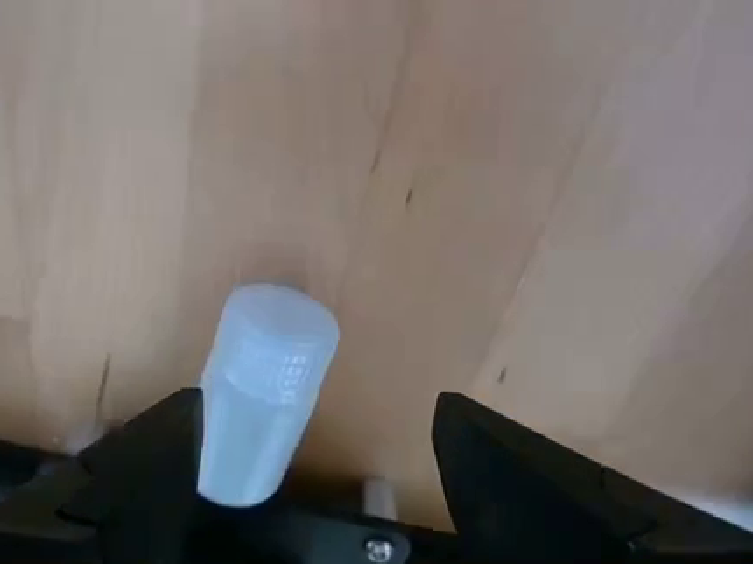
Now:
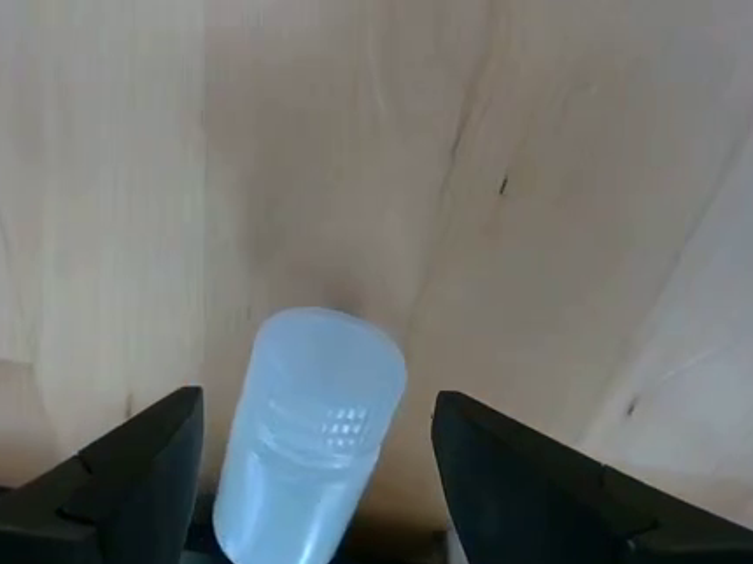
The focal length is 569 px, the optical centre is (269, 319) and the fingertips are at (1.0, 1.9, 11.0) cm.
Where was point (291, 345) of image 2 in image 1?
[254, 312]
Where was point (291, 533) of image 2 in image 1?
[247, 461]
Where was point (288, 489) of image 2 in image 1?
[247, 419]
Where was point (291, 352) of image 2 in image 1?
[254, 317]
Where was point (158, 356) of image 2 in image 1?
[136, 319]
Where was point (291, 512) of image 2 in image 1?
[248, 440]
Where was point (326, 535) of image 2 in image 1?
[277, 463]
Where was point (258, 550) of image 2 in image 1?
[219, 475]
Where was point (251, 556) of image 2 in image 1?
[212, 481]
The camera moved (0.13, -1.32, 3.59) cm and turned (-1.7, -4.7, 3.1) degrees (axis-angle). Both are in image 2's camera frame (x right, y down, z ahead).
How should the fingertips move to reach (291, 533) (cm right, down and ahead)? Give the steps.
Same point in image 1: (247, 461)
Lens distortion: small
With the camera's turn undone = (247, 461) rotated by (1.7, 4.7, -3.1) degrees = (301, 443)
Parallax in y = 443 - 533 = -90 px
Pixels from centre = 443 - 319 = 124 px
Depth = (focal length * move down - pixels from centre * move ahead) / parallax = (569 * (-1.32) - 124 * 3.59) / (-90) = (-751.08 - 445.16) / (-90) = -1196.24 / (-90) = 13.3 cm
Right of the camera = (x - centre x) * depth / focal length = (291 - 269) * 13.3 / 569 = 0.5 cm
Down from the camera = (y - centre y) * depth / focal length = (533 - 319) * 13.3 / 569 = 5.0 cm
Offset = (right, down, depth) - fingertips = (0.5, 5.0, 13.3) - (1.0, 1.9, 11.0) = (-0.5, 3.1, 2.3) cm
Between the fingers? no
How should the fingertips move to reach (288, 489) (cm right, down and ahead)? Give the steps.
Same point in image 1: (247, 419)
Lens distortion: small
With the camera's turn undone = (247, 419) rotated by (1.7, 4.7, -3.1) degrees = (299, 402)
Parallax in y = 402 - 489 = -87 px
Pixels from centre = 402 - 319 = 83 px
Depth = (focal length * move down - pixels from centre * move ahead) / parallax = (569 * (-1.32) - 83 * 3.59) / (-87) = (-751.08 - 297.97) / (-87) = -1049.05 / (-87) = 12.1 cm
Right of the camera = (x - centre x) * depth / focal length = (288 - 269) * 12.1 / 569 = 0.4 cm
Down from the camera = (y - centre y) * depth / focal length = (489 - 319) * 12.1 / 569 = 3.6 cm
Offset = (right, down, depth) - fingertips = (0.4, 3.6, 12.1) - (1.0, 1.9, 11.0) = (-0.6, 1.7, 1.1) cm
Between the fingers? no
